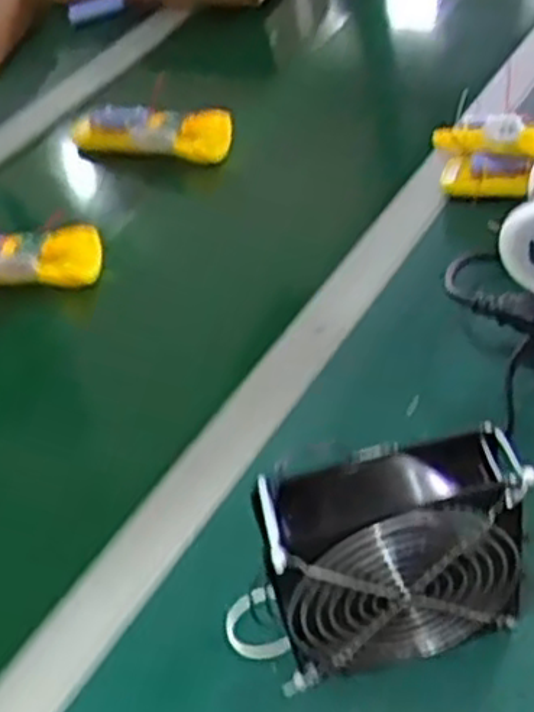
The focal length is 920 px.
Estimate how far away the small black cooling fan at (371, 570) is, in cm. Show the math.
Edge pixels: (266, 580), (522, 520)
Physical span ≈ 13.1 cm
Span in the image = √((522 − 266)² + (580 − 520)²) = 263 px
Depth = focal length × physical span / span in the image = 920 × 13.1 / 263 = 45.8 cm
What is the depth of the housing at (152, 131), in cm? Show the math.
Edge pixels: (71, 131), (232, 137)
Physical span ≈ 15.5 cm
Span in the image = √((232 − 71)² + (137 − 131)²) = 161 px
Depth = focal length × physical span / span in the image = 920 × 15.5 / 161 = 88.6 cm
